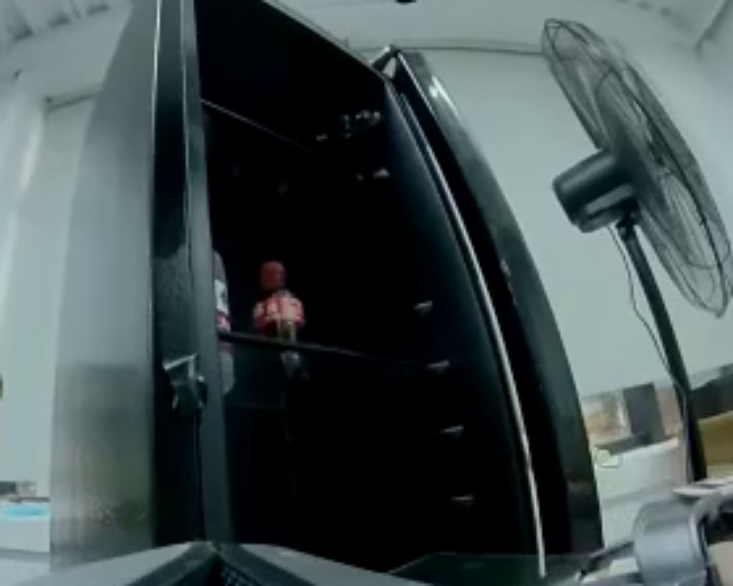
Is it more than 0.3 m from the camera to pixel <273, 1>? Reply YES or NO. YES.
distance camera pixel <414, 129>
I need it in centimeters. Roughly 54.4 cm from the viewpoint.
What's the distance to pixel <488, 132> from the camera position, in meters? Approximately 1.969 m.
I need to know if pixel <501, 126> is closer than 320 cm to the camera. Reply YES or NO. YES.
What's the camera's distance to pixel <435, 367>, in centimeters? About 44.2 cm from the camera.
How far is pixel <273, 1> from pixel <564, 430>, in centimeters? Somewhere around 56.8 cm.
